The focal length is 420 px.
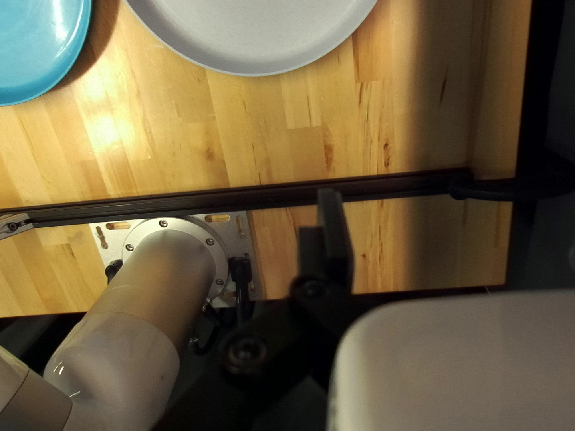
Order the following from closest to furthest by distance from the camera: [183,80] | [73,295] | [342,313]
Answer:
[342,313] < [183,80] < [73,295]

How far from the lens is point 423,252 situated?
482 mm

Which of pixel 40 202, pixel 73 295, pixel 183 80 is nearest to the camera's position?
pixel 183 80

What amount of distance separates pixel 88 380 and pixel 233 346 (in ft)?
0.875

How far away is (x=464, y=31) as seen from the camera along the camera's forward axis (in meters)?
0.376

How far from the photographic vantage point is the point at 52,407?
25.1 cm

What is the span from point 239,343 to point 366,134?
36.1 cm

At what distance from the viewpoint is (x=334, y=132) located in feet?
1.400

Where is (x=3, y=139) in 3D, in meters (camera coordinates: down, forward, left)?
(-0.082, 0.457, 0.308)

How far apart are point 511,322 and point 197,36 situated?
0.387 meters

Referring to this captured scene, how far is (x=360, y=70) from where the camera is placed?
0.398 metres

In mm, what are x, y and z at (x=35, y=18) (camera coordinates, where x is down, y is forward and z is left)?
(-185, 394, 236)

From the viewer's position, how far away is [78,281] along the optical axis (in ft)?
1.770

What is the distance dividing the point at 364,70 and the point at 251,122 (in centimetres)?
12.1

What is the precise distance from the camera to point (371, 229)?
473 mm

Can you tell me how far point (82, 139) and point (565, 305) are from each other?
47.0cm

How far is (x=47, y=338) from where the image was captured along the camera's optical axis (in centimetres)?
86.8

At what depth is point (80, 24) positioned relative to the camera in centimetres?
38.1

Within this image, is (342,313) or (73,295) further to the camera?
(73,295)

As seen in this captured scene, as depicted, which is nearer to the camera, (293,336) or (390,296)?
(293,336)

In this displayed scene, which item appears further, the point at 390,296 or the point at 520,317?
the point at 390,296

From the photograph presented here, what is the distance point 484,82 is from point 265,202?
244 millimetres

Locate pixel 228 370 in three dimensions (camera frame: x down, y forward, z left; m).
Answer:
(0.033, 0.091, 0.013)
